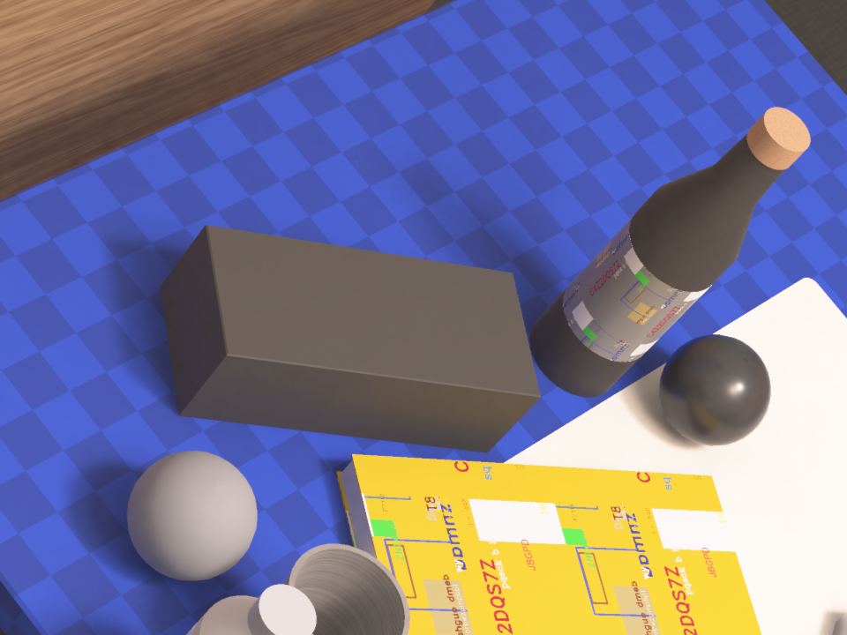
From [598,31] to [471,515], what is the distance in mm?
448

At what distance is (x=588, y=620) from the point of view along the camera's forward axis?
1558 mm

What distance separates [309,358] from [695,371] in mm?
269

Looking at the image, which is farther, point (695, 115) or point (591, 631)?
point (695, 115)

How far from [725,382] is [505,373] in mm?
157

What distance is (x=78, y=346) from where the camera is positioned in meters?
1.520

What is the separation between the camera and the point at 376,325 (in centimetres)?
154.5

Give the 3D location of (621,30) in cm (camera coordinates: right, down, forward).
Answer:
(13.3, -19.2, 189.2)

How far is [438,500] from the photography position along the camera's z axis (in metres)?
1.554

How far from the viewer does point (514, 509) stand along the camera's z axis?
1577mm

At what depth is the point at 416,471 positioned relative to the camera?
5.112ft

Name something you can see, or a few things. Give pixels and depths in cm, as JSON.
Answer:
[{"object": "bottle", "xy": [661, 261], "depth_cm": 158.8}]

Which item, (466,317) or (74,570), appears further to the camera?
(466,317)

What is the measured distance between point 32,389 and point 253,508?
141mm

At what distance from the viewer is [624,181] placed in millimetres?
1808

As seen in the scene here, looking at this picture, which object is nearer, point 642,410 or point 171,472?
point 171,472

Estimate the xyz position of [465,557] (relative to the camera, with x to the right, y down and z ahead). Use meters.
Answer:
(0.023, 0.131, 1.540)

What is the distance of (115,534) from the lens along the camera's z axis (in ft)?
4.799
